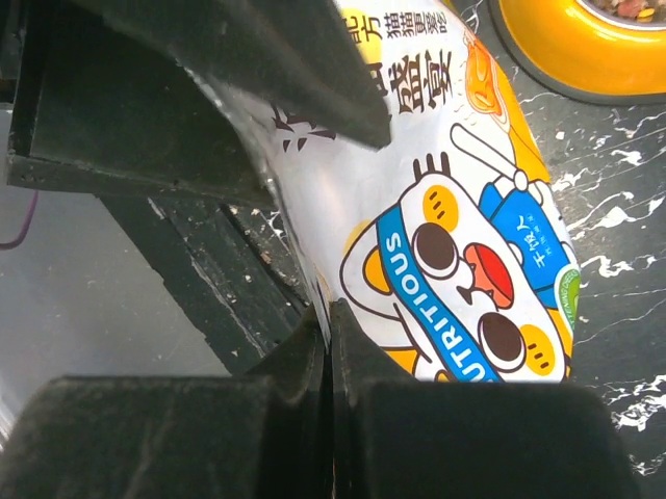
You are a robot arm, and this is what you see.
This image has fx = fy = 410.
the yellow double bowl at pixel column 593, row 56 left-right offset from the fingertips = Right 184 millimeters
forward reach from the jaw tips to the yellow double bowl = 208 millimeters
